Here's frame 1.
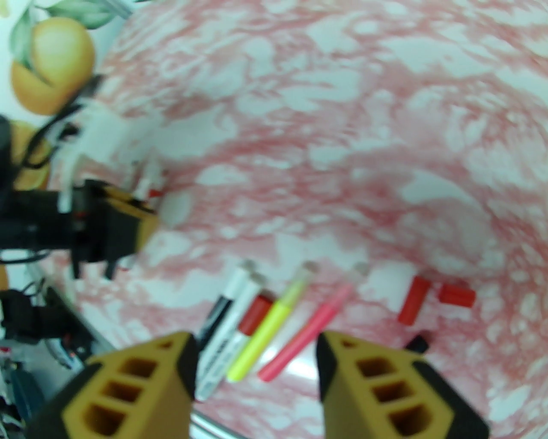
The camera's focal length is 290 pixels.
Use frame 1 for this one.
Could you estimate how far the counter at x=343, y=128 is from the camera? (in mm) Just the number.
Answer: 252
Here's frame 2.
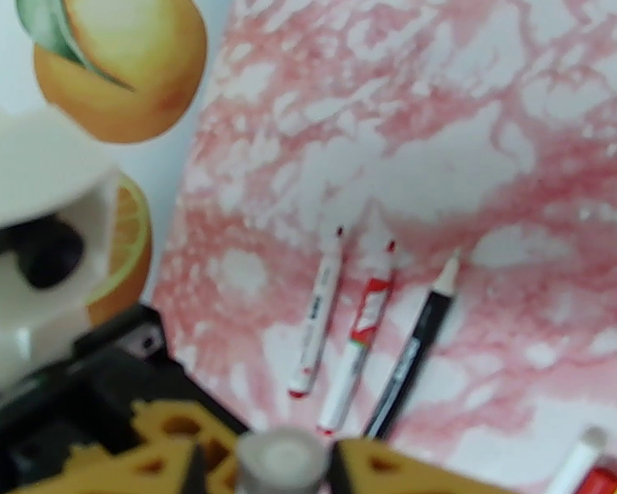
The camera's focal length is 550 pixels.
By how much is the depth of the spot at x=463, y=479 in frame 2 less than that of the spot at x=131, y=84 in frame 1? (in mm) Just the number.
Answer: 373
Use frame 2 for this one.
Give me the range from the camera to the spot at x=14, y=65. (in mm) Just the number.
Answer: 611
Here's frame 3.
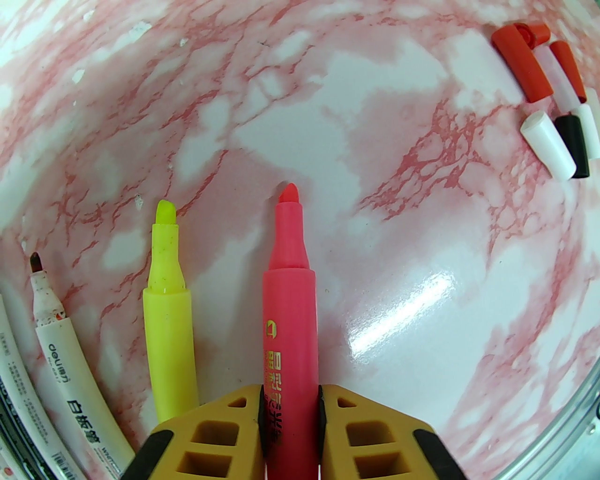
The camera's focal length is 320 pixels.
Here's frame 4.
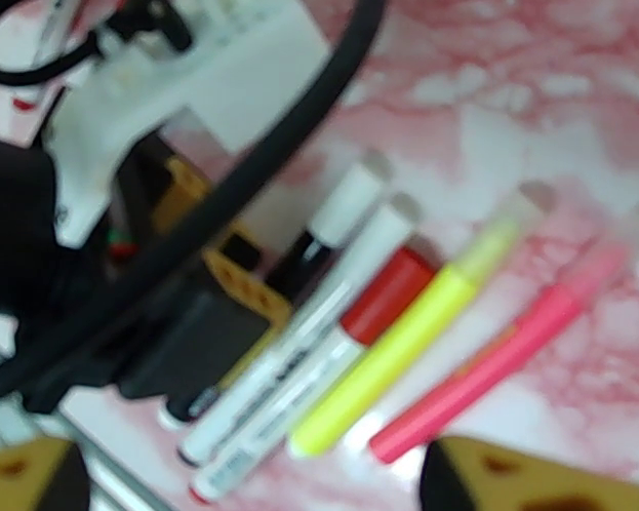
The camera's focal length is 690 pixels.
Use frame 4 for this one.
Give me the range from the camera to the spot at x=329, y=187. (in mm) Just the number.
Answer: 277
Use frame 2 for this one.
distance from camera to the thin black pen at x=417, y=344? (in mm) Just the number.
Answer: 311
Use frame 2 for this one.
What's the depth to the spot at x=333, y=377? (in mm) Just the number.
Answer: 379
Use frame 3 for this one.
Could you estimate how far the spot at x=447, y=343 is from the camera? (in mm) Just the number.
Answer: 103
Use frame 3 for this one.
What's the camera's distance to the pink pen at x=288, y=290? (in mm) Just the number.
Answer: 80
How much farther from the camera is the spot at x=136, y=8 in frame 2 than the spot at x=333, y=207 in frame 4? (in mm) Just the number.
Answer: 441
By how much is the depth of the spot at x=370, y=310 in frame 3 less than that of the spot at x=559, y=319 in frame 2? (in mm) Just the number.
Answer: 153
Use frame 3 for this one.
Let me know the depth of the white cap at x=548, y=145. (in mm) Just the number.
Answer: 94
